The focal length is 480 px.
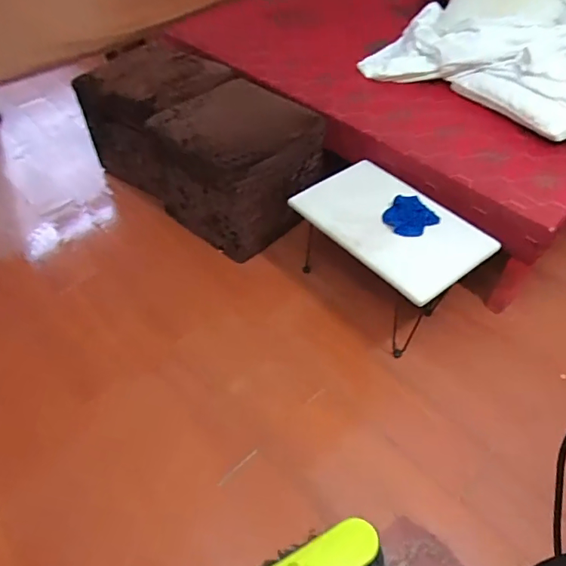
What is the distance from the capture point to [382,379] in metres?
1.33

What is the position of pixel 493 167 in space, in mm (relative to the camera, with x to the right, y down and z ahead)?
(552, -302, 1272)

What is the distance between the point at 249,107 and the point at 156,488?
1.10 metres

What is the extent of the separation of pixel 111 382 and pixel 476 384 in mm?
1001

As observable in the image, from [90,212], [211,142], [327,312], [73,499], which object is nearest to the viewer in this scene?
[73,499]

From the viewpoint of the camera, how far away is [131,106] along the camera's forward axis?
1.40 metres

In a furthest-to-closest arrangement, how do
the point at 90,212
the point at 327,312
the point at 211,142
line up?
the point at 90,212 > the point at 327,312 > the point at 211,142

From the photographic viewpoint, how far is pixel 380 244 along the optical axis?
1.22 meters

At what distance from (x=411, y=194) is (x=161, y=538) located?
1.04m

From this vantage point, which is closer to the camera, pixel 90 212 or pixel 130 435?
pixel 130 435

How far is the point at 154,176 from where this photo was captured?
1.66 m

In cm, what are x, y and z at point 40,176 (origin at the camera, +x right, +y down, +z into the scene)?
(-92.5, -40.7, 184.7)

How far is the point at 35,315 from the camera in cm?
145.5

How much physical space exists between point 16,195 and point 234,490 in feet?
4.22

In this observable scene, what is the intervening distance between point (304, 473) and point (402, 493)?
0.24 m

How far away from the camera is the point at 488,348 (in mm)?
1383

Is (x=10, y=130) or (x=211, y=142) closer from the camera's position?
(x=211, y=142)

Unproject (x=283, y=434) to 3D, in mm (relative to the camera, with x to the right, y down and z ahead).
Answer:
(1, 394, 1261)

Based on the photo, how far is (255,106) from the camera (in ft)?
4.86

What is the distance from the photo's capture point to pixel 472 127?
54.63 inches

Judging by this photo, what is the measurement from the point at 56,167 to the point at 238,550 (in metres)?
1.50

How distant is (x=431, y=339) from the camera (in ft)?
4.52

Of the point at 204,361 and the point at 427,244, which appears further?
the point at 204,361
